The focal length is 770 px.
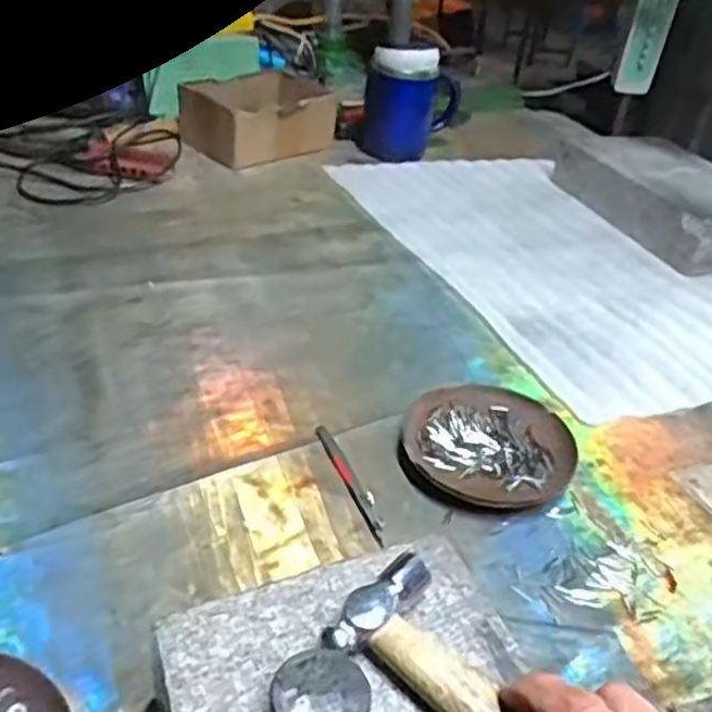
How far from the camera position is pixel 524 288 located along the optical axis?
0.72m

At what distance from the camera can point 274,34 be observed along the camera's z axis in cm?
119.7

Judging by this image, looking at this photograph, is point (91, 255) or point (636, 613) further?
point (91, 255)

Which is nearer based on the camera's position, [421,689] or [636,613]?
[421,689]

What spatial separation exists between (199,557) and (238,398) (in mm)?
138

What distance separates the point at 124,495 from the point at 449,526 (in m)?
0.20

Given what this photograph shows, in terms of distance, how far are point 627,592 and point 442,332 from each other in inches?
10.84

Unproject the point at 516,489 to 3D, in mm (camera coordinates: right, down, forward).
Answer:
(103, 86, 495)

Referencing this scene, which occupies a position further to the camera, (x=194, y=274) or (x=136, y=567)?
(x=194, y=274)

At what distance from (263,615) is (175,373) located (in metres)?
0.27

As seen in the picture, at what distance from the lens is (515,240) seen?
2.627ft

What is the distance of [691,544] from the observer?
0.48 meters

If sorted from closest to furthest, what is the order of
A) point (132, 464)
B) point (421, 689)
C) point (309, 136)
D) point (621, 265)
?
point (421, 689) → point (132, 464) → point (621, 265) → point (309, 136)

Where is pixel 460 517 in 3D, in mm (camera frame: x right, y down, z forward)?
(65, 101, 480)

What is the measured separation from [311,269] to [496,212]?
0.848 feet

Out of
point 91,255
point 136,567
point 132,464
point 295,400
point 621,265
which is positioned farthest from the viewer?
point 621,265

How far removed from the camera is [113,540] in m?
0.44

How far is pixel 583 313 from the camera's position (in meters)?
0.69

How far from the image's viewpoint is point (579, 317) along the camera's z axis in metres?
0.69

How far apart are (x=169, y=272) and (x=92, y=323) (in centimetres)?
9.3

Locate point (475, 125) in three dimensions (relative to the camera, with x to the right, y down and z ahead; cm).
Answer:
(18.4, -35.5, 118.4)

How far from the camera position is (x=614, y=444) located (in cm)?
54.9

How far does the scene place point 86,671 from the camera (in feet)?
1.24
